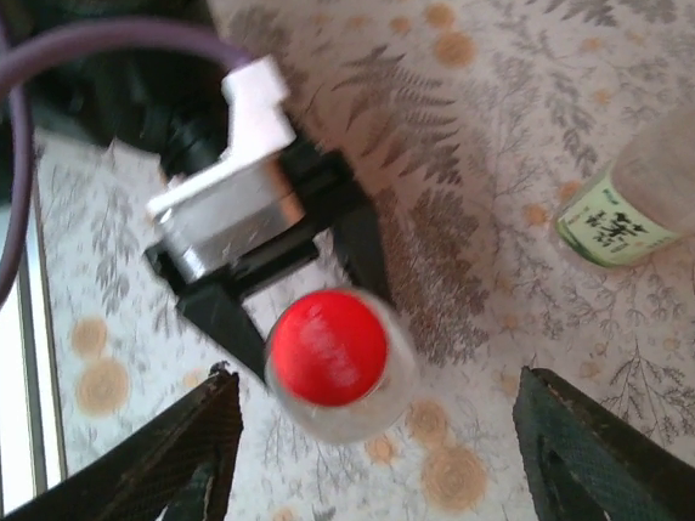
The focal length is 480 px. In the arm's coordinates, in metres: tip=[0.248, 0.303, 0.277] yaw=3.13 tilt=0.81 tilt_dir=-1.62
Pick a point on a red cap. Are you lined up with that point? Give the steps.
Red cap: at (328, 346)
Where the gripper would land, going straight down: (375, 396)
Error right in the image: about -0.012 m
Error up in the image: about 0.012 m
Image right, in the arm's axes = (cos(yaw), sin(yaw)) = (cos(3.13), sin(3.13)) = (-1.000, 0.012)
Image up, in the arm's axes = (-sin(yaw), cos(yaw)) = (-0.012, -1.000)
Move = error right * image right + error up * image up = -0.012 * (-1.000, 0.012) + 0.012 * (-0.012, -1.000) = (0.012, -0.012) m
New position = tip + move = (0.248, 0.303) + (0.012, -0.012) = (0.260, 0.291) m
Length of the move = sqrt(0.012^2 + (-0.012)^2) = 0.017 m
Lined up (within 0.02 m)? 0.017 < 0.02, so yes
